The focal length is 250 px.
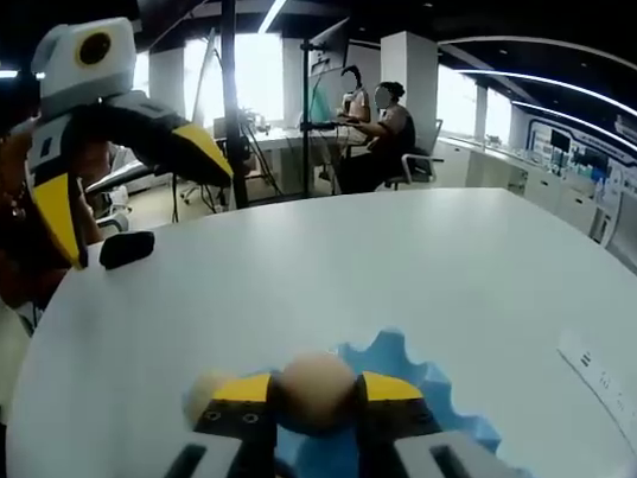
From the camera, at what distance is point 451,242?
32.8 centimetres

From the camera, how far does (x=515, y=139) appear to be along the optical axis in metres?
4.626

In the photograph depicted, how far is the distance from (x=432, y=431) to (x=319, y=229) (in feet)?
1.042

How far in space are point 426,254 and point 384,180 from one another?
1.622 metres

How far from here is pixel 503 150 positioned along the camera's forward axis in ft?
12.789

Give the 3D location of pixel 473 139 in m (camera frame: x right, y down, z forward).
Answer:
(3.596, -2.401, 4.658)

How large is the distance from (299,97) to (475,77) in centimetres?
429.4

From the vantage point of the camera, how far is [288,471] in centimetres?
7.3

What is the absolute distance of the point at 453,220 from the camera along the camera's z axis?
402 millimetres

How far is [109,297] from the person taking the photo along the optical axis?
21.5 centimetres

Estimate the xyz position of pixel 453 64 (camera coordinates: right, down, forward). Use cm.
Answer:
(292.8, -390.6, 385.9)

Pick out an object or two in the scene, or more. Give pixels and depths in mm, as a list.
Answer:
- person [380,133]: 1633 mm
- tan egg [314,392]: 92 mm
- blue egg tray [443,401]: 104 mm

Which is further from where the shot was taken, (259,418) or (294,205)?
(294,205)

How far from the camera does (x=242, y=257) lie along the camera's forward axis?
292 millimetres

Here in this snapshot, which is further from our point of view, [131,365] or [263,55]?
[263,55]

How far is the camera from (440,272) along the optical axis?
0.264 meters

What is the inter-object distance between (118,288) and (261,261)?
19.2 cm

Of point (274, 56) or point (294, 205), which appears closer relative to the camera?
point (294, 205)
